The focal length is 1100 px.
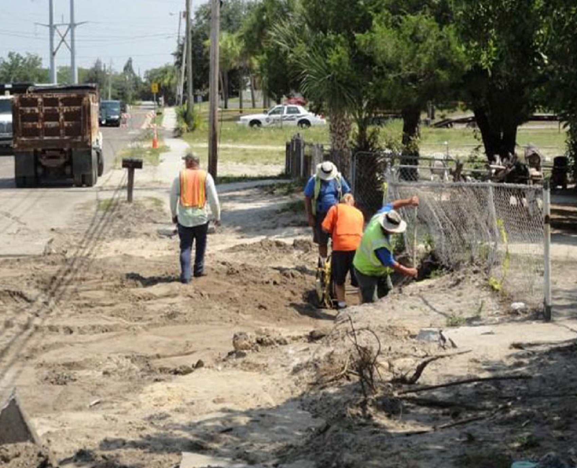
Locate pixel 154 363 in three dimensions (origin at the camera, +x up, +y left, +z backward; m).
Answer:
(-1.29, 1.34, -11.00)

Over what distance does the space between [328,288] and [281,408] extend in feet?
18.4

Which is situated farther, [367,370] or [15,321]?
[15,321]

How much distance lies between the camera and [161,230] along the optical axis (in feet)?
69.4

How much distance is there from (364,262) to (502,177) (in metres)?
6.91

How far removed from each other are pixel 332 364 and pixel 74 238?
11365 millimetres

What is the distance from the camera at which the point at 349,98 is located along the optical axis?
68.5ft

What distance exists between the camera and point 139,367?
10.8 m

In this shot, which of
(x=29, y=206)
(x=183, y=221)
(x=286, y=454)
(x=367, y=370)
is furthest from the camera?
(x=29, y=206)

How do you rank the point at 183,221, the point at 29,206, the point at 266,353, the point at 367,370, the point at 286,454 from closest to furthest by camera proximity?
the point at 286,454, the point at 367,370, the point at 266,353, the point at 183,221, the point at 29,206

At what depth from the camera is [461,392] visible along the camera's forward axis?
27.7 feet

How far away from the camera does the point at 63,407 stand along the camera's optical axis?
9297 millimetres

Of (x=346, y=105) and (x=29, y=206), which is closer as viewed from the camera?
(x=346, y=105)

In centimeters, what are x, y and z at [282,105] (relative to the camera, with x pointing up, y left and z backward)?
(796, 39, -6819)

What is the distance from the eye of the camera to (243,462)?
730 centimetres

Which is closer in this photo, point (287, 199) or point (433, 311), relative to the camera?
point (433, 311)

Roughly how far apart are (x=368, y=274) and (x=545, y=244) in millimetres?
2634

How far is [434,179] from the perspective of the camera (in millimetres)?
21375

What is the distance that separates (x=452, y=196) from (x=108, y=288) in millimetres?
4814

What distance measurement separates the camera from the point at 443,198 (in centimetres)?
1545

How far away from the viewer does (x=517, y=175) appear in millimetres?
20594

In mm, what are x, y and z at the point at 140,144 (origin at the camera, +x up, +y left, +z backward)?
(4183, 6916, -51312)

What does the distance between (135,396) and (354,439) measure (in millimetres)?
2871
